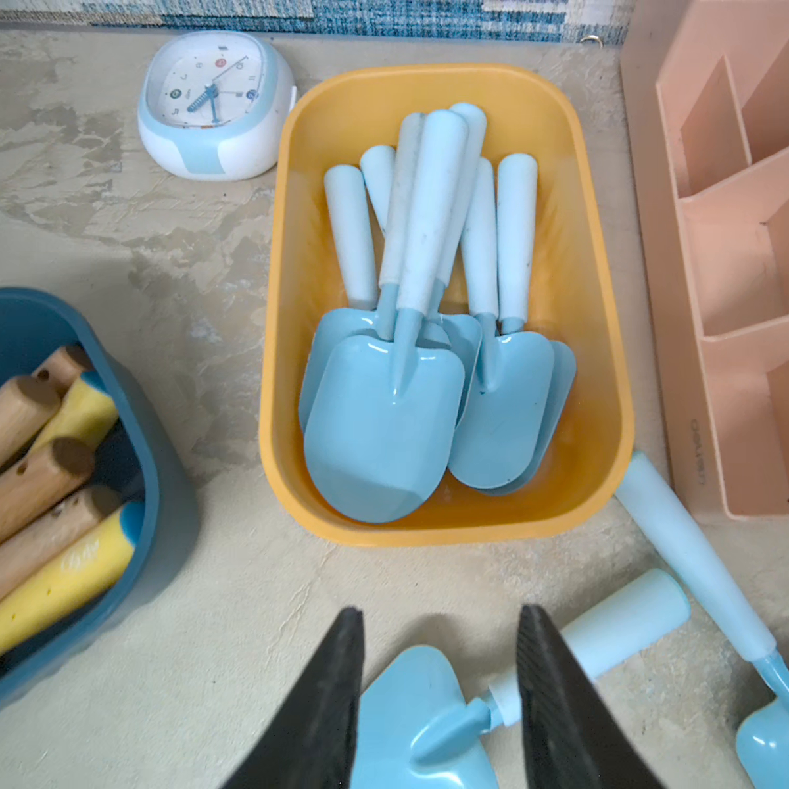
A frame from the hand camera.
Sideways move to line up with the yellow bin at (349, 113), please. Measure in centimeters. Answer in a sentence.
The arm's lateral step to align the jaws with the yellow bin is 5.8 cm left.

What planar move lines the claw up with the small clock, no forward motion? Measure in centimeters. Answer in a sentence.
The sideways and vertical offset from the gripper's axis to the small clock is 15.4 cm left and 12.0 cm up.

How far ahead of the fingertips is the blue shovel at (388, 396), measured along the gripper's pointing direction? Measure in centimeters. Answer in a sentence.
Along the gripper's pointing direction, the blue shovel at (388, 396) lies ahead of the fingertips by 14.1 cm.

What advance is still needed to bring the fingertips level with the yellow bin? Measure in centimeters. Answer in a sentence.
Ignoring sideways offset, the yellow bin is ahead of the fingertips along the gripper's axis by 24.7 cm.

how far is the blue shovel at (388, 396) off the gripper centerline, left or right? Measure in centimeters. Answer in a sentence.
With respect to the gripper tips, the lateral displacement of the blue shovel at (388, 396) is 2.8 cm left.

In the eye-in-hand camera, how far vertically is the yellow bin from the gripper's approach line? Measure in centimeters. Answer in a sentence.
The TCP, moving up or down in the tool frame to center on the yellow bin, needs to go 10.8 cm up.

